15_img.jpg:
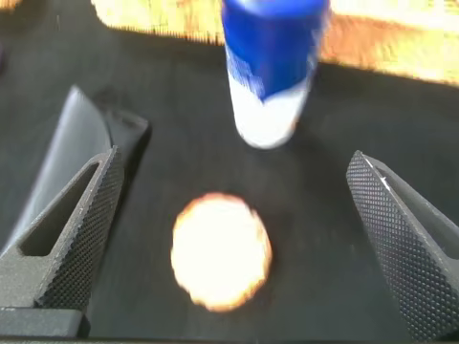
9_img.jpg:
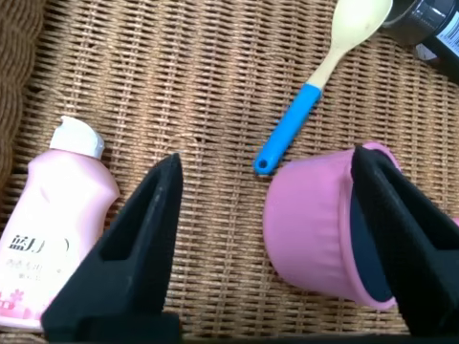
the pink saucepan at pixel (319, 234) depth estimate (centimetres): 14.6
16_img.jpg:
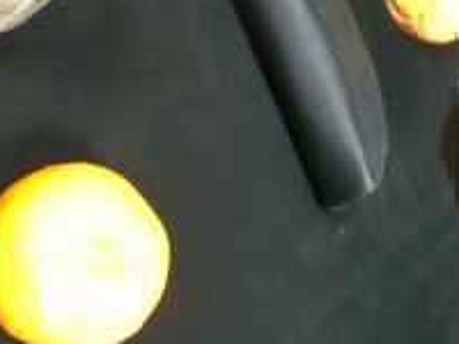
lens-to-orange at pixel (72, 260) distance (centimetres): 26.6
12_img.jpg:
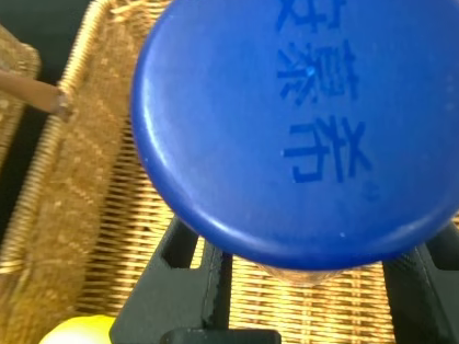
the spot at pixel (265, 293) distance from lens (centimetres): 22.1
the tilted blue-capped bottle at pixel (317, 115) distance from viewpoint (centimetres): 5.6
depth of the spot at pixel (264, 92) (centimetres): 5.9
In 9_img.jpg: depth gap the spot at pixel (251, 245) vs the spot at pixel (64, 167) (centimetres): 4.2
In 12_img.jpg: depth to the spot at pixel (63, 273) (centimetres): 22.5
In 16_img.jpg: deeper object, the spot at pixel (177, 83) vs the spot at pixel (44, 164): spot at pixel (177, 83)
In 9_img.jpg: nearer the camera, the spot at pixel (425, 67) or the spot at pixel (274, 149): spot at pixel (274, 149)
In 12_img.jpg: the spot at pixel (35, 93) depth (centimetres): 20.9
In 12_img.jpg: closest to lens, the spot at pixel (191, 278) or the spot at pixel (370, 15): spot at pixel (370, 15)
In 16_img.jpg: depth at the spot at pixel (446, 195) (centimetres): 49.2
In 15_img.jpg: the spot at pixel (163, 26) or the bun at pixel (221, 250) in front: bun at pixel (221, 250)
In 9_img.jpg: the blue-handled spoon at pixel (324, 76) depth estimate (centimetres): 22.8
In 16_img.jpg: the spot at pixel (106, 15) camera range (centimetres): 34.5
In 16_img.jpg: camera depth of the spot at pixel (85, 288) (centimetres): 26.7
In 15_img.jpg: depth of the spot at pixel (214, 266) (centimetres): 20.8
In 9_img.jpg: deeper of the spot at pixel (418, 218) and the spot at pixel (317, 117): spot at pixel (317, 117)
